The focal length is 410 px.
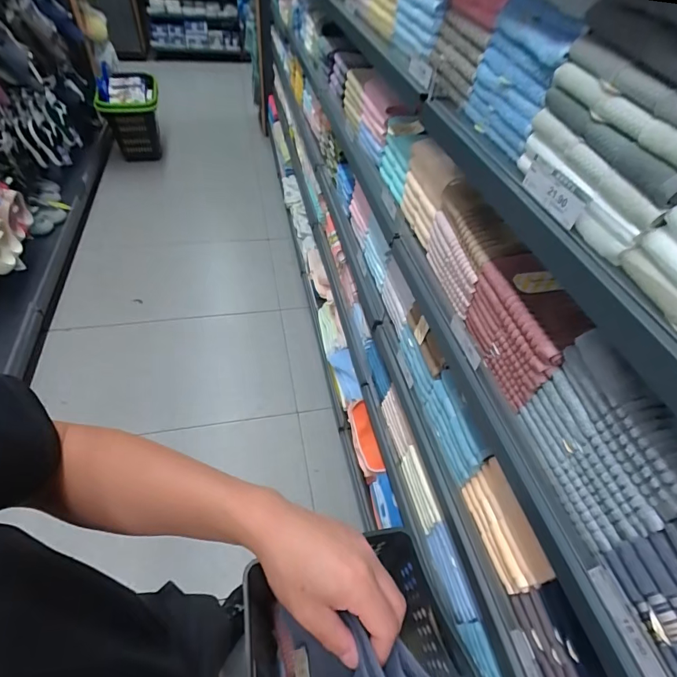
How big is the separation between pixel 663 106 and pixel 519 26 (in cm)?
27.3

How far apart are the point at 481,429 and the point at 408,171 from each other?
59.3 centimetres

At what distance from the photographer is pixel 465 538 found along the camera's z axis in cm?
82.7

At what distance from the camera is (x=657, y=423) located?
1.291ft

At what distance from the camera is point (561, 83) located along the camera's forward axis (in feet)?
1.49

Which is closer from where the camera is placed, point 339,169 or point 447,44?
point 447,44

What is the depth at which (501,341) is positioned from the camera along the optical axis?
61.7 cm

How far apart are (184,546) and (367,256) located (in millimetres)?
1116

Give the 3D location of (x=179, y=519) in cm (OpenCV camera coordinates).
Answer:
(-13.7, 15.6, 35.3)

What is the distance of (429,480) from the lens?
3.311 ft

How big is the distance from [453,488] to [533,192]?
0.62 metres

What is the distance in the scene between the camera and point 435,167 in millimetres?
879

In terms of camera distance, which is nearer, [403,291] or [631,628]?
[631,628]

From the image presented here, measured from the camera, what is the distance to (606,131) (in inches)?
15.84

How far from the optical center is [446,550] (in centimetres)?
95.2

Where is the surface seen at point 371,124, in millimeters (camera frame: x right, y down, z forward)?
(92, -592, 1132)

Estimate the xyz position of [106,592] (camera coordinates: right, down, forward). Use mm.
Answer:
(-181, 199, 321)

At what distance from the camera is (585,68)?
42.5 centimetres

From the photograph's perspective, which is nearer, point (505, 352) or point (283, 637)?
point (505, 352)

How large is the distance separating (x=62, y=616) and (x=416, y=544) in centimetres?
79.0

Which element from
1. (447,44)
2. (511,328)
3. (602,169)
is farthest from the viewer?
(447,44)

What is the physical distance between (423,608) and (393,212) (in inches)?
35.54

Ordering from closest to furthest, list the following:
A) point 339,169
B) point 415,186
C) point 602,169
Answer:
point 602,169, point 415,186, point 339,169
